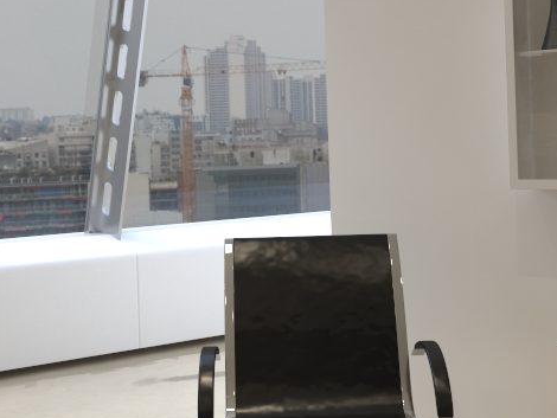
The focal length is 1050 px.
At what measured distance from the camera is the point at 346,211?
4280 millimetres

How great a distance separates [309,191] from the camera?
782 cm

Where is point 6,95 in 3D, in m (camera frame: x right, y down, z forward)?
(-1.60, -0.67, 6.12)

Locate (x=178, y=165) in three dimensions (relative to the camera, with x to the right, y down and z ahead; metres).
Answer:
(-0.67, -0.29, 7.03)

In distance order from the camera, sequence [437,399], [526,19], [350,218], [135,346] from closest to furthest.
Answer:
[437,399] → [526,19] → [350,218] → [135,346]

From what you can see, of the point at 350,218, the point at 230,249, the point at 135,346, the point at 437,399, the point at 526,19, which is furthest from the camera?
the point at 135,346

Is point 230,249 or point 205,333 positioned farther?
point 205,333

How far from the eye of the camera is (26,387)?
5.73 m

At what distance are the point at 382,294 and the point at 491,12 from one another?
110cm

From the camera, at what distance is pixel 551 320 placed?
12.3ft

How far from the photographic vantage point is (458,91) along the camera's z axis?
3915 millimetres

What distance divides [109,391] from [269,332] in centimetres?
219

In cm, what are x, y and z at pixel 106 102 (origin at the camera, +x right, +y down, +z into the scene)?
(-108, -67, 651)

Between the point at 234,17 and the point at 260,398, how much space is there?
3.84 metres

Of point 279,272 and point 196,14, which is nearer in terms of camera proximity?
point 279,272

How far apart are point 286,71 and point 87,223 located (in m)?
1.76

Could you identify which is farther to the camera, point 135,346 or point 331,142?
point 135,346

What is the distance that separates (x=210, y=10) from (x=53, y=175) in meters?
1.48

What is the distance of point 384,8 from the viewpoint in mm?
4089

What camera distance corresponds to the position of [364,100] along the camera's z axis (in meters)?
4.18

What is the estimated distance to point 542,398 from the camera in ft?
12.5

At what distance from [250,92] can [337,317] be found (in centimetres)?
373

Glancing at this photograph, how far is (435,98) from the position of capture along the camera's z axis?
13.0 feet
